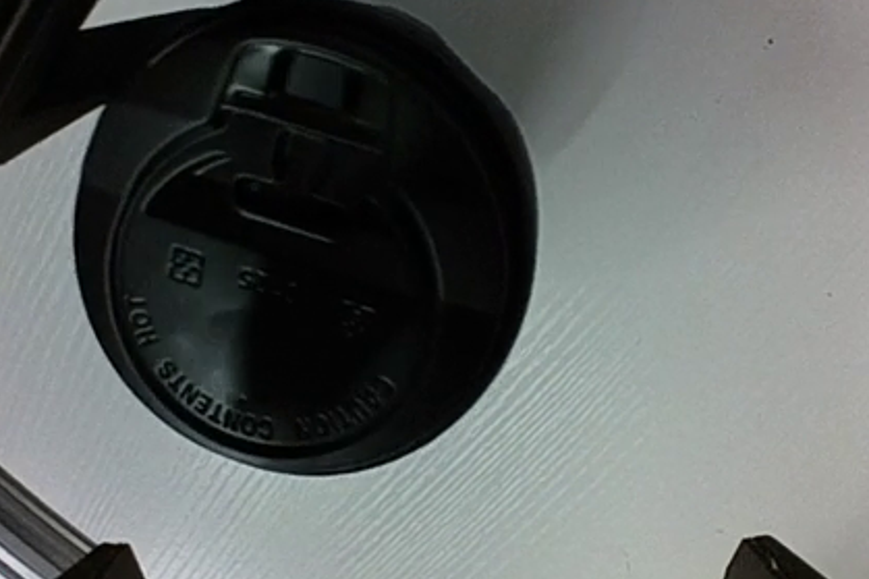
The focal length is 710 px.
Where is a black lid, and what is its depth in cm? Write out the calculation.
Pixel: (310, 214)
Opposite edges: (146, 74), (471, 400)
Span in pixels = √((471 − 146)² + (400 − 74)²) = 460 px
Actual span ≈ 8.2 cm
Depth = focal length × actual span ÷ span in pixels = 710 × 8.2 ÷ 460 = 12.7 cm
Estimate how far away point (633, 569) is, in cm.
24.3
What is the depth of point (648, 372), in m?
0.22
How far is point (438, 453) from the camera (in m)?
0.23
